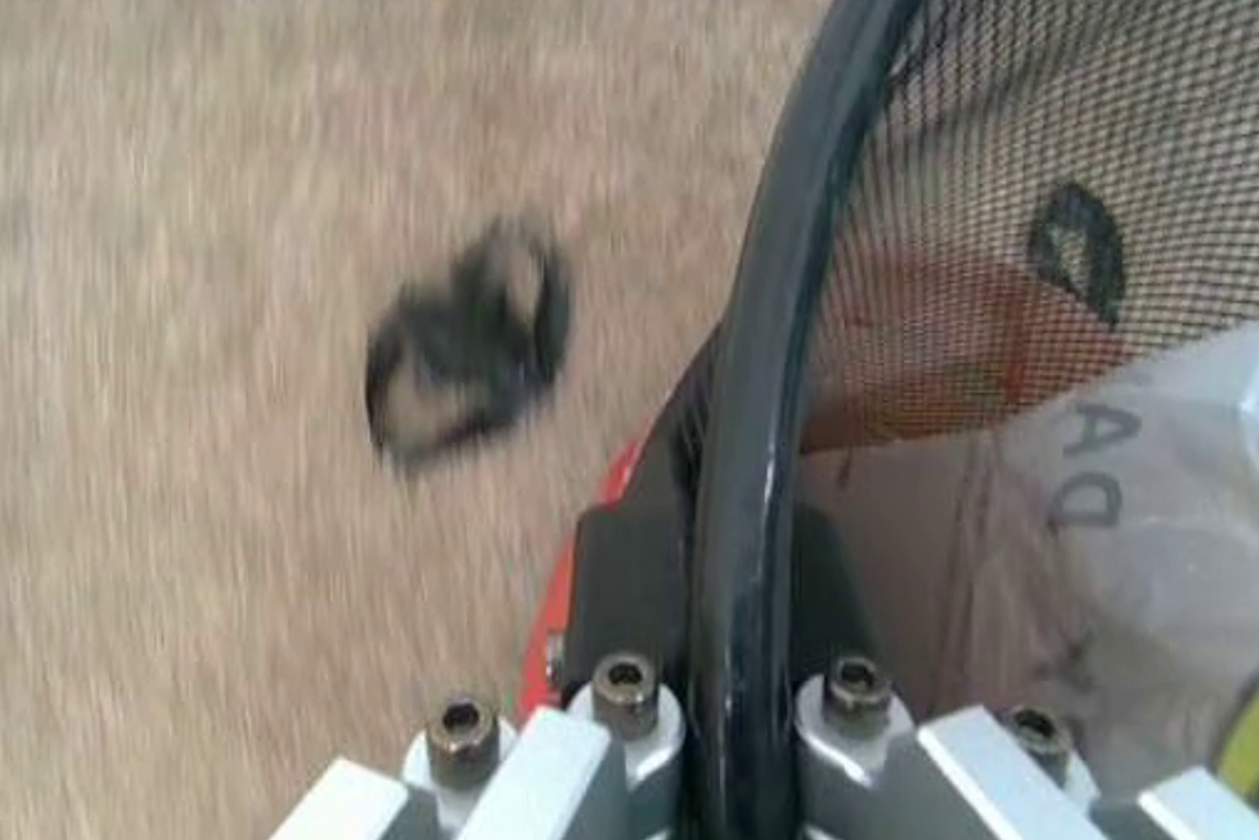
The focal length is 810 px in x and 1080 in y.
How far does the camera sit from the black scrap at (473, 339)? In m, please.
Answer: Approximately 0.352 m
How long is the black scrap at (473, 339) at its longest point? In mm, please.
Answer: Approximately 101 mm
